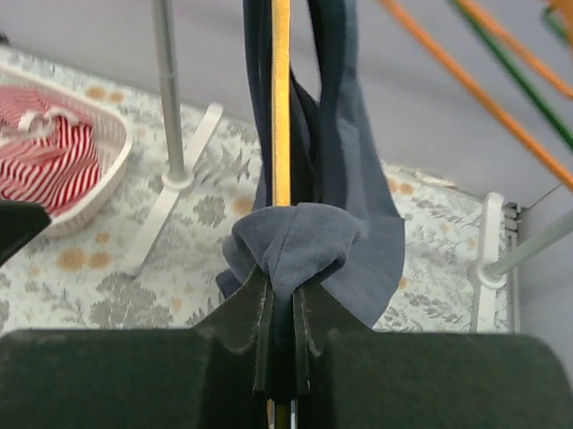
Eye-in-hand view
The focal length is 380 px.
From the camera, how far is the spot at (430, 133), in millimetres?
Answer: 715 mm
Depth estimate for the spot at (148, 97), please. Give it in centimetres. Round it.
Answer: 78 cm
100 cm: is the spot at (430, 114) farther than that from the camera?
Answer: No
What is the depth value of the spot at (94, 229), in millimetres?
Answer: 621 mm
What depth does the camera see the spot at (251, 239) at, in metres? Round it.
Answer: 0.12 m
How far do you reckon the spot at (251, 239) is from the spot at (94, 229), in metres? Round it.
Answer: 0.58 m
